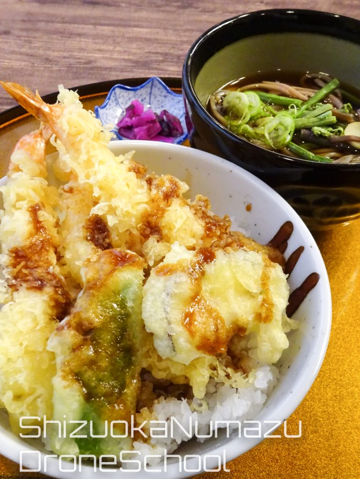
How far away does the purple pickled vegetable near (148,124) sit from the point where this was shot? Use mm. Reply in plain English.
The purple pickled vegetable near (148,124) has a depth from the camera of 456 mm.

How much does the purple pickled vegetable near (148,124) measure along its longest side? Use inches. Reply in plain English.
The real-world length of the purple pickled vegetable near (148,124) comes to approximately 2.0 in.

